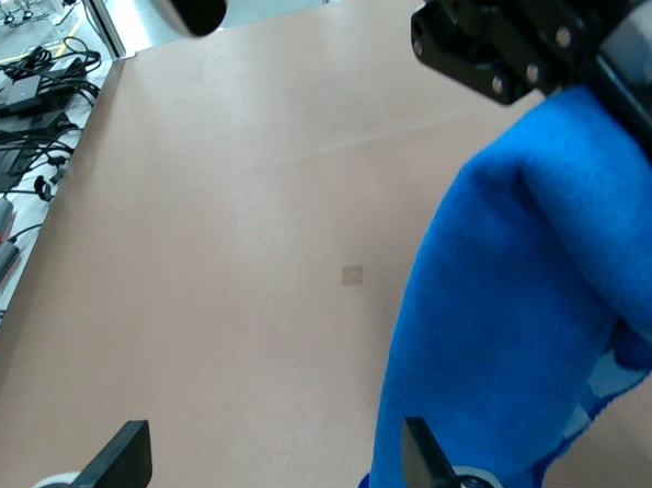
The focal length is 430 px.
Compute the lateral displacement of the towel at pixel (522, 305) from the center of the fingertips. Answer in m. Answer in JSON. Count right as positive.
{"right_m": 0.079}
